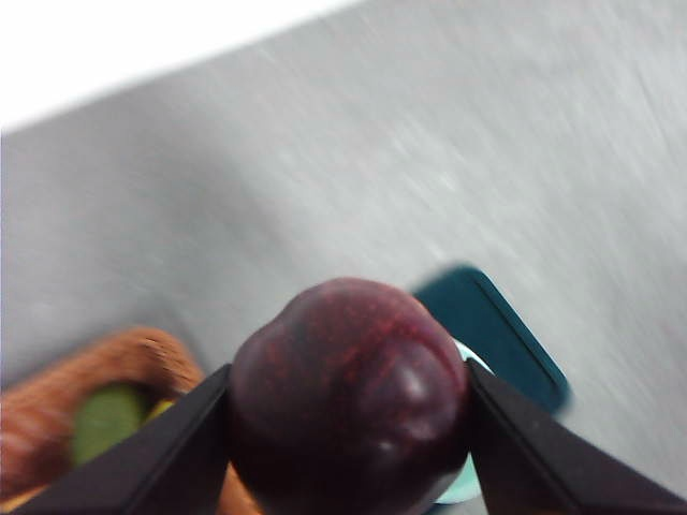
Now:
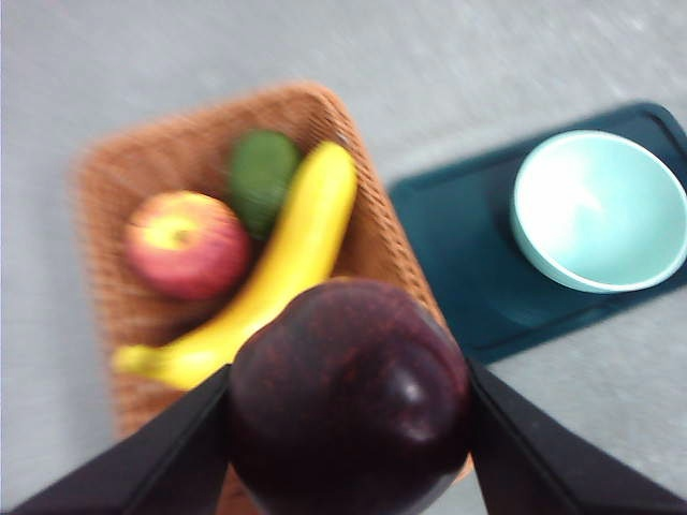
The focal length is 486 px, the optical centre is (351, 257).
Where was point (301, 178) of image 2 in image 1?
hidden
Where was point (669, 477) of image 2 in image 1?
out of view
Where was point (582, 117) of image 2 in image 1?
[413, 285]
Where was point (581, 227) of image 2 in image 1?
hidden
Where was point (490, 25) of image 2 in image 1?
[319, 204]
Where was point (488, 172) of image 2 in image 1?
hidden
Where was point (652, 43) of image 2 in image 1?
[462, 200]
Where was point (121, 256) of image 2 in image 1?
out of view
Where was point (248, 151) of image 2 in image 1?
[85, 428]
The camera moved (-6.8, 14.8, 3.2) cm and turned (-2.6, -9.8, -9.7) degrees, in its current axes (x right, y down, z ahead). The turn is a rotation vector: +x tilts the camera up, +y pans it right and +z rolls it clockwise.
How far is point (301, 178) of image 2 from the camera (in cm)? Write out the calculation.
Same point in image 1: hidden, so can't triangulate
Estimated depth ≈ 33.7 cm
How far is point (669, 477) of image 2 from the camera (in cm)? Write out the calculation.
Same point in image 1: out of view, so can't triangulate
Estimated depth ≈ 33.1 cm
